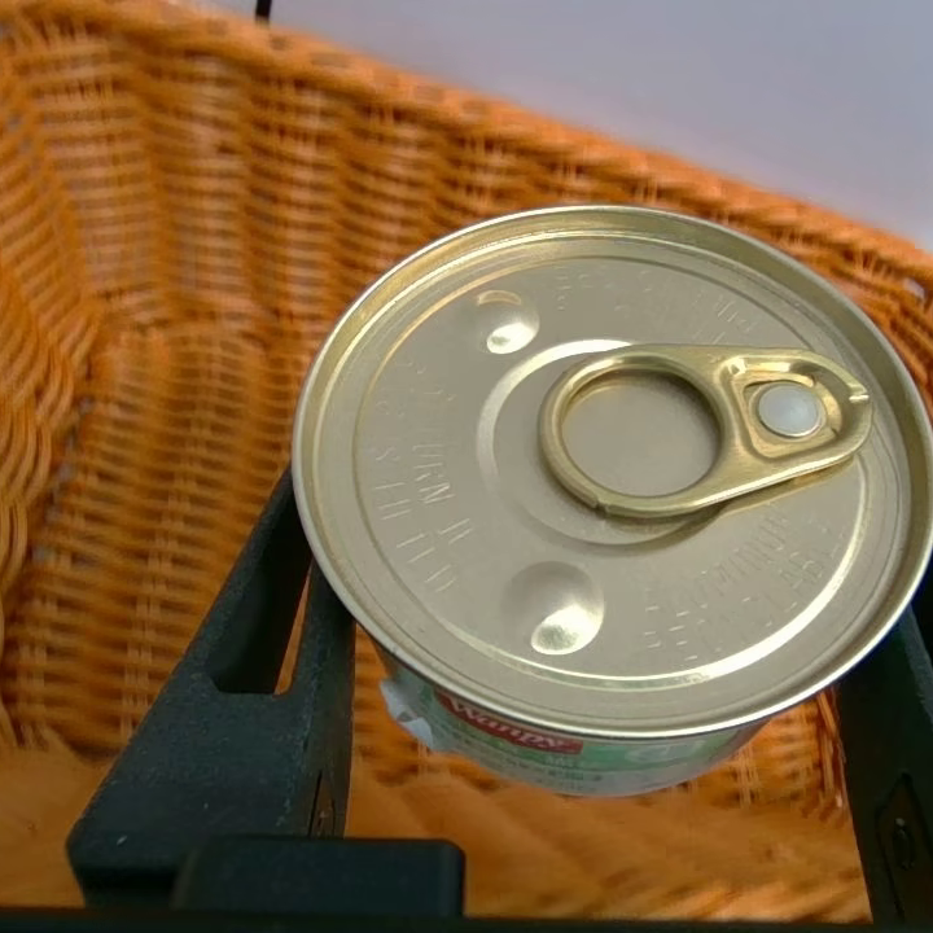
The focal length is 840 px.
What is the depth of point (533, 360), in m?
0.10
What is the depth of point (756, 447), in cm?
9.2
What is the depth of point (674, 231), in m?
0.11
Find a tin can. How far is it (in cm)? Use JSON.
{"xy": [616, 498], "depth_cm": 8.9}
